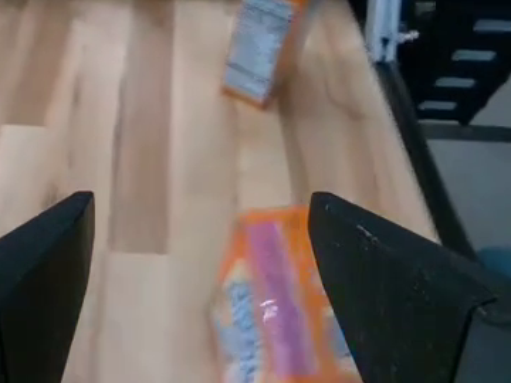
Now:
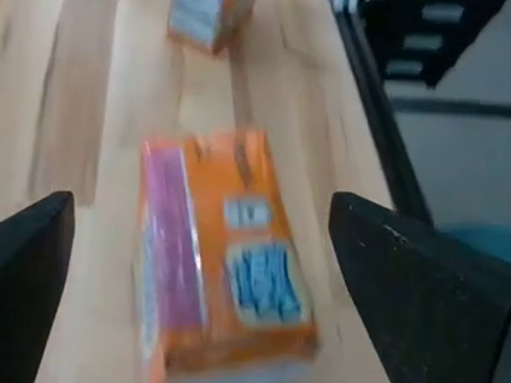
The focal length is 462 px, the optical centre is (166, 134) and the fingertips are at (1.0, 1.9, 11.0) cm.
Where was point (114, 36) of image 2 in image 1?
[172, 90]
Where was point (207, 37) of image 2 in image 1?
[259, 93]
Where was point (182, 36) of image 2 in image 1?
[235, 91]
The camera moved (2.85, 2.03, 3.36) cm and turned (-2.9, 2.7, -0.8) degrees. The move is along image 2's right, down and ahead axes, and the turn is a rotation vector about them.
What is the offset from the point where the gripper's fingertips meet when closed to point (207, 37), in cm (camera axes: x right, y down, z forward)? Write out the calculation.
Same point in image 1: (259, 93)
Lens distortion: small
With the camera's turn undone = (259, 93) rotated by (2.9, -2.7, 0.8) degrees = (238, 71)
Parallax in y = 71 − 37 = 34 px
Pixels from centre = 71 − 134 = -63 px
Depth = (focal length × move down − pixels from centre × move ahead) ÷ parallax = (462 × 2.03 − (-63) × 3.36) ÷ 34 = (937.86 − (-211.68)) ÷ 34 = 1149.54 ÷ 34 = 33.8 cm
Right of the camera = (x − centre x) × depth ÷ focal length = (207 − 166) × 33.8 ÷ 462 = 3.0 cm
Down from the camera = (y − centre y) × depth ÷ focal length = (37 − 134) × 33.8 ÷ 462 = -7.1 cm
From the fingertips = (right, down, depth) − fingertips = (3.0, -7.1, 33.8) − (1.0, 1.9, 11.0) = (2.0, -9.0, 22.8) cm
If I closed now, would that point be between the fingertips? no
